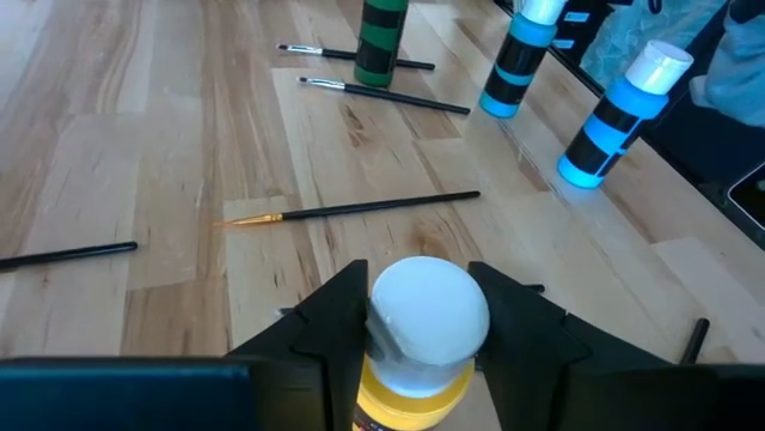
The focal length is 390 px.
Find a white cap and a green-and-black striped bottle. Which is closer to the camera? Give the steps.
White cap: at (662, 61), depth: about 21.9 cm
Green-and-black striped bottle: at (378, 73), depth: about 31.5 cm
Depths: 21.9 < 31.5
Closer to the camera: white cap
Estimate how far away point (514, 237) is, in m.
0.241
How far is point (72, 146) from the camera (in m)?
0.225
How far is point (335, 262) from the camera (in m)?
0.206
